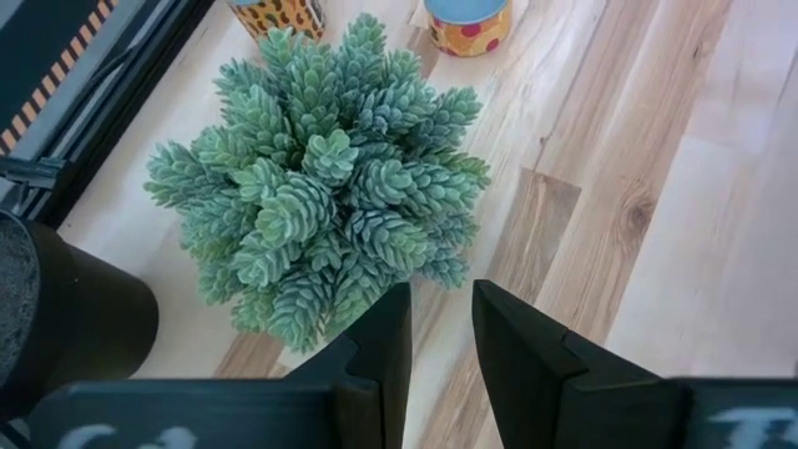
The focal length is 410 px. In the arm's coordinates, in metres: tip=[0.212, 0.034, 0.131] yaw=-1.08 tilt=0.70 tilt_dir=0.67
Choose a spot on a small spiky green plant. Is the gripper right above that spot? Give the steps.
Small spiky green plant: pixel (322, 188)
Where the gripper would land: (457, 339)
Offset right in the picture ≈ -0.043 m
Offset up in the picture ≈ 0.045 m
Picture right, in the arm's axes = (cos(yaw), sin(yaw)) = (cos(-1.08), sin(-1.08)) = (0.471, -0.882)
Picture up, in the arm's axes = (-sin(yaw), cos(yaw)) = (0.882, 0.471)
Move = offset right × picture right + offset up × picture up = -0.043 × (0.471, -0.882) + 0.045 × (0.882, 0.471) = (0.019, 0.059) m
Target = tip + move = (0.212, 0.034) + (0.019, 0.059) = (0.231, 0.093) m
Distance to move = √(0.019² + 0.059²) = 0.062 m
Lined up (within 0.02 m)? 0.062 ≥ 0.02, so no
